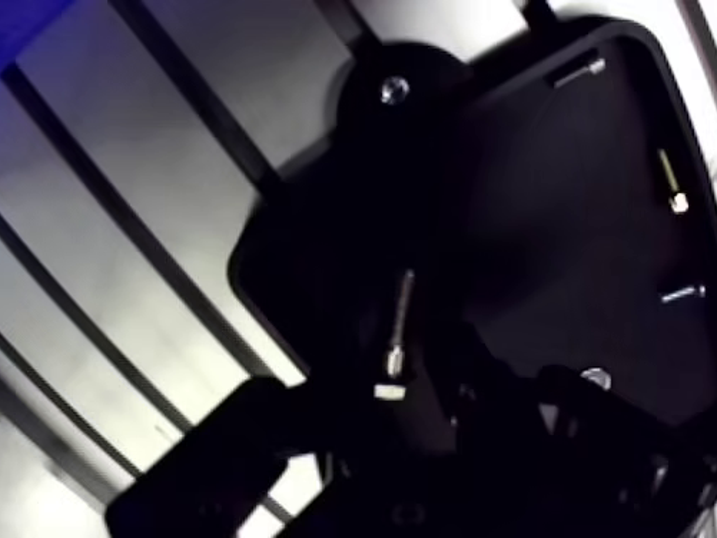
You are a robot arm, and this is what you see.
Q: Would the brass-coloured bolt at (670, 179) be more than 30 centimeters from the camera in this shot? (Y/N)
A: N
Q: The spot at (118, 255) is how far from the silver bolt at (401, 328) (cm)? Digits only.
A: 10.4
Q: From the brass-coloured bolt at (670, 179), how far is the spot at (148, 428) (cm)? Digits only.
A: 23.2
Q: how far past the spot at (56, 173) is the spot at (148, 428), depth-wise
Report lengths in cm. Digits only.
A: 5.8
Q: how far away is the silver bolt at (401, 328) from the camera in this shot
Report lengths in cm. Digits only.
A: 18.1
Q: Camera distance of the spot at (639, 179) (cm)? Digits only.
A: 16.2
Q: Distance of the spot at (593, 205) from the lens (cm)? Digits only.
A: 16.7
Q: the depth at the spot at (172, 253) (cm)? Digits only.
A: 18.5
